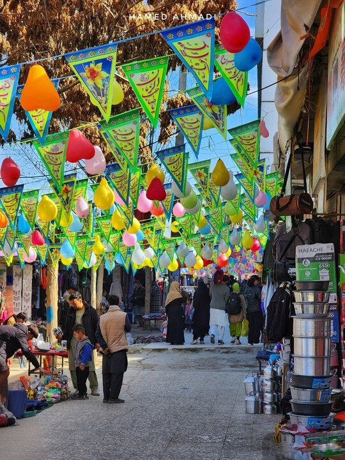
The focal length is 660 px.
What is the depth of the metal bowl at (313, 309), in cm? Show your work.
Edges: (294, 309), (329, 310)
Real size ~ 32.8 cm
Size in pixels = sqrt((329 - 294)**2 + (310 - 309)**2) = 35 px
Depth = focal length * real size / size in pixels = 660 * 32.8 / 35 = 618.5 cm
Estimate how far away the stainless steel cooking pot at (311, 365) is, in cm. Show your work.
Edges: (293, 366), (330, 367)
Real size ~ 34.4 cm
Size in pixels = sqrt((330 - 293)**2 + (367 - 366)**2) = 37 px
Depth = focal length * real size / size in pixels = 660 * 34.4 / 37 = 613.6 cm
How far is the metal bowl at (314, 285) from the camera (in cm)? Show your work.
Edges: (295, 286), (328, 286)
Real size ~ 32.3 cm
Size in pixels = 328 - 295 = 33 px
Depth = focal length * real size / size in pixels = 660 * 32.3 / 33 = 646.0 cm
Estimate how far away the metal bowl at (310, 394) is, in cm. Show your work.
Edges: (290, 394), (331, 396)
Real size ~ 37.7 cm
Size in pixels = sqrt((331 - 290)**2 + (396 - 394)**2) = 41 px
Depth = focal length * real size / size in pixels = 660 * 37.7 / 41 = 606.9 cm
